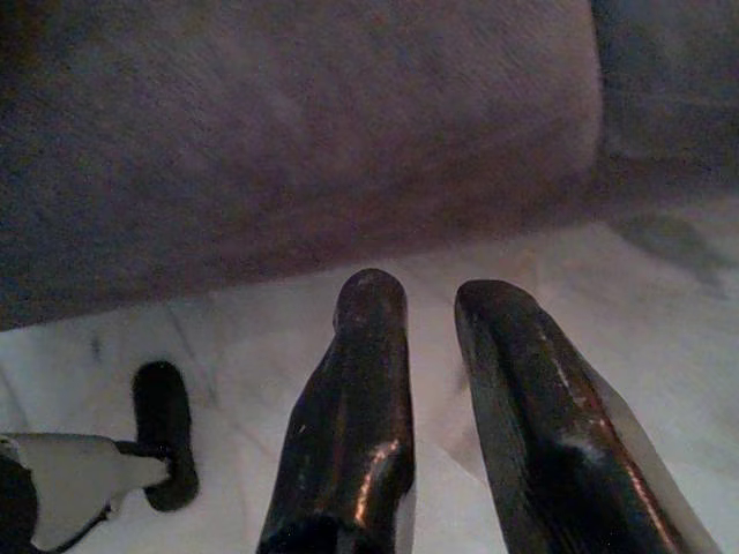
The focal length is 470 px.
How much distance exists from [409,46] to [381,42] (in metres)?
0.014

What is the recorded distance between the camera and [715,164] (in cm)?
29.7

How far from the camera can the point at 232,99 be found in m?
0.227

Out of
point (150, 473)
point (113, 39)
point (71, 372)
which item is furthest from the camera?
point (71, 372)

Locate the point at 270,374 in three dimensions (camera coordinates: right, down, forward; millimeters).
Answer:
(-148, 154, 645)

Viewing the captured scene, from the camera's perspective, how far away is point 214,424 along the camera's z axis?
631 millimetres

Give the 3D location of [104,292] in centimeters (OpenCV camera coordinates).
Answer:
(-17.4, 1.8, 29.1)

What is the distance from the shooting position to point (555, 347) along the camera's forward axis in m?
0.068

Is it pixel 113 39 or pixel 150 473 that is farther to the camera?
pixel 150 473

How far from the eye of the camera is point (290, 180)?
0.248m

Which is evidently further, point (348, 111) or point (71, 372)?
point (71, 372)

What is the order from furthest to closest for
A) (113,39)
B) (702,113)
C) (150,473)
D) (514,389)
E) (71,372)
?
(71,372), (150,473), (702,113), (113,39), (514,389)

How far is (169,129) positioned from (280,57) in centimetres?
6.6

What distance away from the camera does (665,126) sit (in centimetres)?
27.1

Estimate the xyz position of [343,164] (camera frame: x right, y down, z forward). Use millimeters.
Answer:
(-18, -54, 247)

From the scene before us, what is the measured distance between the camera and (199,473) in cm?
61.6

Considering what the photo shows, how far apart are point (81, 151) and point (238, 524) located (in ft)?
1.800

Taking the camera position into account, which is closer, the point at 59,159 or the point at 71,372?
the point at 59,159

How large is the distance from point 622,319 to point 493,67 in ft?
1.818

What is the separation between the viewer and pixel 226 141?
0.762ft

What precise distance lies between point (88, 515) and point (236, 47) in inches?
16.44

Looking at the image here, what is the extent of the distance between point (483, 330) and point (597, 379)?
0.019m

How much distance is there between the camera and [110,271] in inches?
10.71
